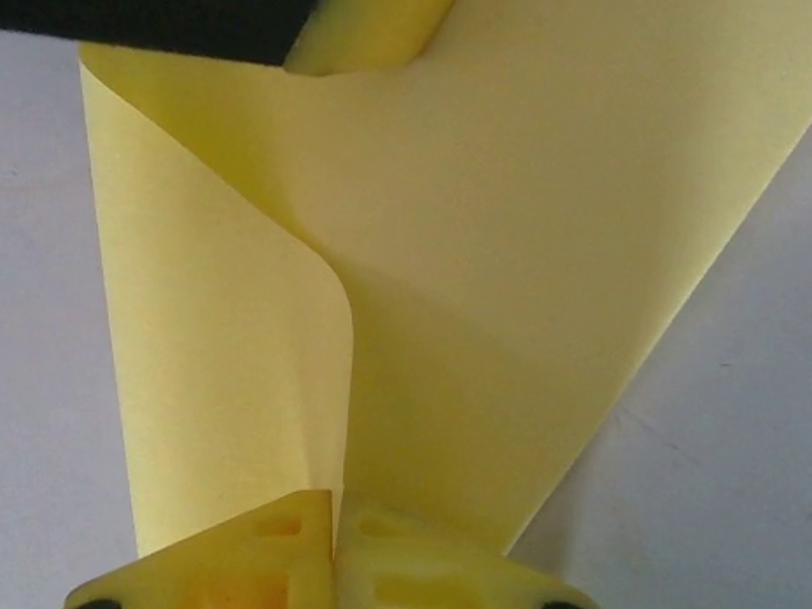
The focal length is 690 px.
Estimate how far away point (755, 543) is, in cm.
7.4
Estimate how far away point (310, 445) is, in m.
0.099
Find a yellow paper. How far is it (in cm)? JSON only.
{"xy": [518, 200], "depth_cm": 8.6}
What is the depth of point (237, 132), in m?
0.108
